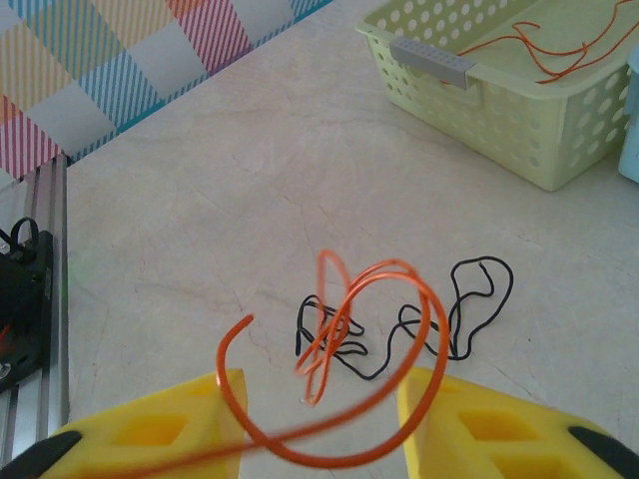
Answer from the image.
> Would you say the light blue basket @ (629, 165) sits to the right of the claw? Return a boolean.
True
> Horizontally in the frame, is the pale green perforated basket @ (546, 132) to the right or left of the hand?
right
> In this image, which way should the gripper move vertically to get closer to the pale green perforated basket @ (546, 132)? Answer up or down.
up
